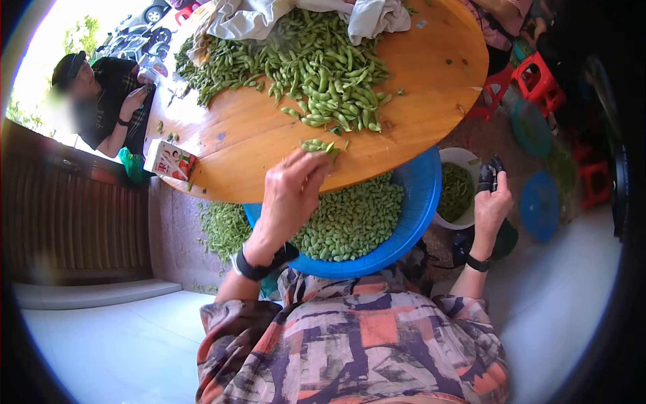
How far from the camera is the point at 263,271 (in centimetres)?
28.6

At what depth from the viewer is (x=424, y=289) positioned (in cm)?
36.6

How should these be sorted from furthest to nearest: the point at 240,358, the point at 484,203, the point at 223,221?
the point at 223,221 → the point at 484,203 → the point at 240,358

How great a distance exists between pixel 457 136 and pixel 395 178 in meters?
0.875

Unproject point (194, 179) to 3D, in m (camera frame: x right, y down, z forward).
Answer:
(-0.258, -0.025, 0.399)

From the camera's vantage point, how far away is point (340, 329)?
9.45 inches

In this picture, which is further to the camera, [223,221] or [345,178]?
[223,221]

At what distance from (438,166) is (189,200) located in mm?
1486

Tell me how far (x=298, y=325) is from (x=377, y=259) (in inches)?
7.38

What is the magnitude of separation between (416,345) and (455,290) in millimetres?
197

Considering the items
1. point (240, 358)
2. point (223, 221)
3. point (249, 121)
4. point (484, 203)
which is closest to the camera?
point (240, 358)

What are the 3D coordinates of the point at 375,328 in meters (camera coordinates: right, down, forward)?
(0.089, 0.194, 0.233)

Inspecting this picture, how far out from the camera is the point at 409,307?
24.8 centimetres

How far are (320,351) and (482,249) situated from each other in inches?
12.06

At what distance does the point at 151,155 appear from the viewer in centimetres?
30.8

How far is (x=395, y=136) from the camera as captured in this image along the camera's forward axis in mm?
315

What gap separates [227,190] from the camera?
0.377 m

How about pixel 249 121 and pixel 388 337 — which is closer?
pixel 388 337

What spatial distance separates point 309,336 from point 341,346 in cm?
4.7

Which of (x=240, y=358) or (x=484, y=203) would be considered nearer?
(x=240, y=358)

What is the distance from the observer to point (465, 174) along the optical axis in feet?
2.440

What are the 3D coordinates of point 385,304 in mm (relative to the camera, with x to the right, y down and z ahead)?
(111, 173, 264)

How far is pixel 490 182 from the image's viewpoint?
10.14 inches
